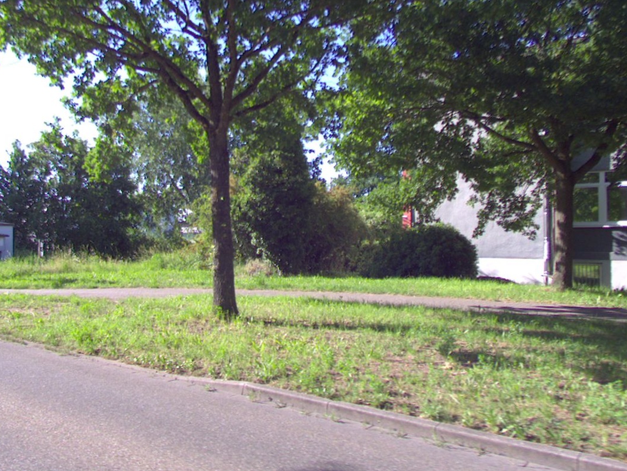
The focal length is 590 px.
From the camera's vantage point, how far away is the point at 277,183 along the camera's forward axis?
21.6m

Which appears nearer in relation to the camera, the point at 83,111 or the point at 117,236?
the point at 83,111

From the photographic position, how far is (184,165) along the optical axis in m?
46.2

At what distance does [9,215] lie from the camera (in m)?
38.0

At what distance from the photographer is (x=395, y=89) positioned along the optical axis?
41.3ft

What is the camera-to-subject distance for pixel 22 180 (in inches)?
1531

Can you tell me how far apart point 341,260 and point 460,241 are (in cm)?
1059

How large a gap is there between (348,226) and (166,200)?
2354cm

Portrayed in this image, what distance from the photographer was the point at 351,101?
15.0 metres

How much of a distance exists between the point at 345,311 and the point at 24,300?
24.7ft

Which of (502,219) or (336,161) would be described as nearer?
(336,161)

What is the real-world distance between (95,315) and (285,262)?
12051 mm

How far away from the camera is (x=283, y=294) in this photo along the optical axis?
43.8 feet

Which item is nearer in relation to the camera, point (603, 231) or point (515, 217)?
point (515, 217)

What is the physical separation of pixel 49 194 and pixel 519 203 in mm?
31048

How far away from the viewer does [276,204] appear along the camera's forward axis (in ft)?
70.2

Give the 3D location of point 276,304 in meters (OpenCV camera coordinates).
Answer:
(-0.77, 1.36, 12.05)

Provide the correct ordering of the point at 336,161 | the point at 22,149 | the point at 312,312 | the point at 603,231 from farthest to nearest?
the point at 22,149
the point at 603,231
the point at 336,161
the point at 312,312

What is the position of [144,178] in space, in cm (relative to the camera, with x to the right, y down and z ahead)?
(-1384, -453, 4729)

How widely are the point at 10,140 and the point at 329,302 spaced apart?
35.5 meters

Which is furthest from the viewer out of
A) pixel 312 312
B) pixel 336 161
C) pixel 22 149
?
pixel 22 149

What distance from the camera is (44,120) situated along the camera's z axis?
10.9 meters

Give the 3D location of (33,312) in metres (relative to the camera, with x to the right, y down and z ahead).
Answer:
(-5.44, 1.46, 10.96)
